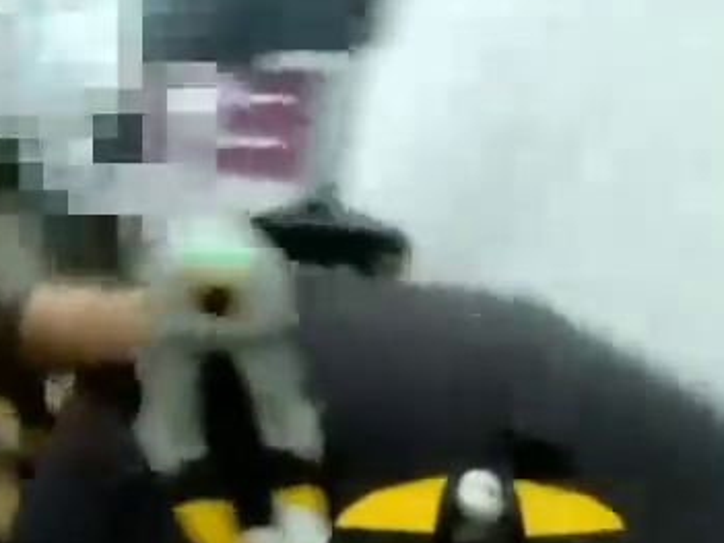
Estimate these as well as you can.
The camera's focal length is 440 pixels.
**Question:** Estimate the distance between the camera and pixel (628, 186). Give it in centimeters. Number only.
**Answer:** 64.4

**Question:** is pixel (452, 277) further away than 96 cm from cam
Yes or no?
**Answer:** Yes

**Question:** What is the distance between pixel (656, 430) and pixel (502, 285), measured point to point, in centimeters? Number only.
**Answer:** 64.4

**Question:** How far are pixel (628, 186) and pixel (603, 81) from each other, in centimeters? Number only.
**Answer:** 25.0

**Question:** I want to know how far pixel (452, 277) is from pixel (421, 316). Give it in centimeters. Number only.
**Answer:** 65.8

**Question:** Range to pixel (421, 316), in centimeters? Number only.
**Answer:** 64.1

**Question:** How far is pixel (656, 430) from where the picture was taken, in centimeters? Number only.
**Answer:** 38.1

**Question:** What is the depth value of pixel (603, 81), in centimeters? Number only.
**Answer:** 71.7

